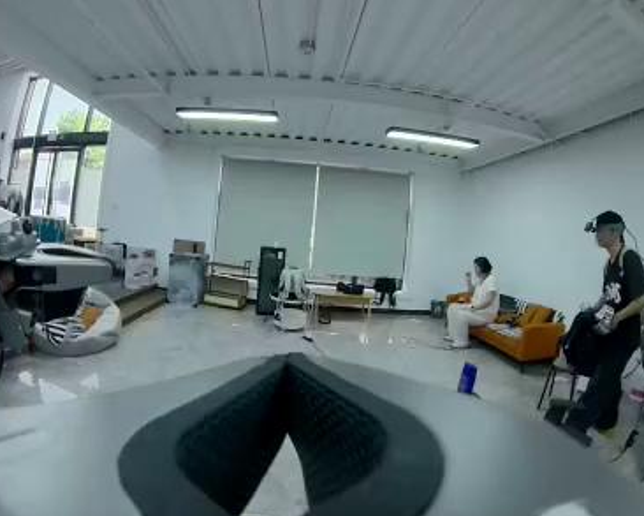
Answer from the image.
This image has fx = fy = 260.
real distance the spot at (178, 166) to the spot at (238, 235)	182 centimetres
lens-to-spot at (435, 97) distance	270 centimetres
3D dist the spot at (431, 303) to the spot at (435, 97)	393 centimetres
